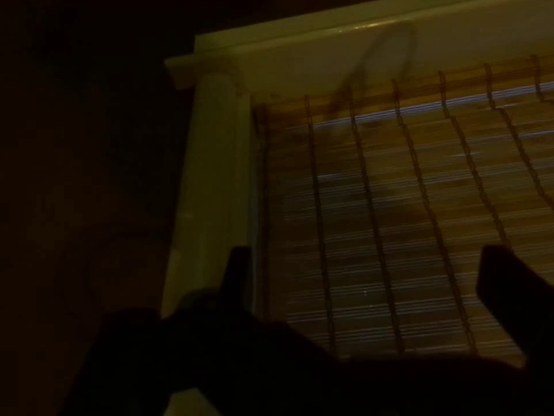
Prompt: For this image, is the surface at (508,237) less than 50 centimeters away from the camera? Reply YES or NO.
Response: YES

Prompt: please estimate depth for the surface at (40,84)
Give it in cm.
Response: Somewhere near 59.1 centimeters.

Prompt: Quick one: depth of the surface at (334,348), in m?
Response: I'd say 0.313 meters.

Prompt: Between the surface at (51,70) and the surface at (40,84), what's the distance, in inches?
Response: Around 1.1 inches.

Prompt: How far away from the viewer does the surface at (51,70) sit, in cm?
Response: Looks like 60.5 centimeters.

